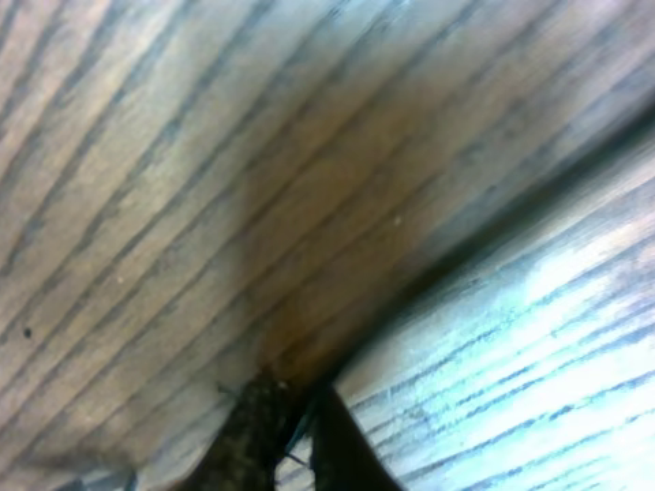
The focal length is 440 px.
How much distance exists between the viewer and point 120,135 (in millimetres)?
82

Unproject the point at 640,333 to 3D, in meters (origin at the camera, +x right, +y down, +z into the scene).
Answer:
(0.061, 0.017, 0.089)

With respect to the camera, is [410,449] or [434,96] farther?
[410,449]

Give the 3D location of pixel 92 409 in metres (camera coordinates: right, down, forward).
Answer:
(-0.057, 0.040, 0.103)

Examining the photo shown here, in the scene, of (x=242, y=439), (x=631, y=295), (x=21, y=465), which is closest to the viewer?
(x=242, y=439)

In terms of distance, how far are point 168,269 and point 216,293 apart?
0.036ft

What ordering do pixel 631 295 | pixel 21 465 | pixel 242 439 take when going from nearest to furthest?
pixel 242 439 < pixel 631 295 < pixel 21 465

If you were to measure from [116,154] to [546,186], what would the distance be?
0.08 m

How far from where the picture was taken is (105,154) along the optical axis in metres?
0.08

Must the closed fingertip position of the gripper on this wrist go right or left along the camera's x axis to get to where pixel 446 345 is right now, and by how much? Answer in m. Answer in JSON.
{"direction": "right", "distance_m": 0.030}

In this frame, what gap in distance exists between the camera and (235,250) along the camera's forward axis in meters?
0.09

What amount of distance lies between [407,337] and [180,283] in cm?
4.8

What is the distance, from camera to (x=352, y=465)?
0.06 metres

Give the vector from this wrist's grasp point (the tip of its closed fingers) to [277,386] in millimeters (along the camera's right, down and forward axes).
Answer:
(-5, -3, 2)

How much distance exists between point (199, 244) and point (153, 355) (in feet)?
0.10

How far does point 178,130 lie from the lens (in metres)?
0.08

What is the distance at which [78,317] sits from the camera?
9.5 centimetres

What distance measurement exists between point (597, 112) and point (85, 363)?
11.5 cm

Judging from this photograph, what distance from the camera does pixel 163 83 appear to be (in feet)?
0.26

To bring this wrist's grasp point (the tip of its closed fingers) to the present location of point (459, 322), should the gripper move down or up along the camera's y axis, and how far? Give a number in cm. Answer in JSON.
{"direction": "up", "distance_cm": 1.9}

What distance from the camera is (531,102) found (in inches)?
3.03

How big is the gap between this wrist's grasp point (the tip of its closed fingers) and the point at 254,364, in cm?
1.3

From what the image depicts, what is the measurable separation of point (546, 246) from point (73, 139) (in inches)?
3.64

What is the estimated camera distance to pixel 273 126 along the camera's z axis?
0.08m

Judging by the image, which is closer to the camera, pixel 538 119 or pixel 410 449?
pixel 538 119

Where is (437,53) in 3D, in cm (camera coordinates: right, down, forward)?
(1.8, -3.2, 7.5)

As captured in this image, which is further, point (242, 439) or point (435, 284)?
point (435, 284)
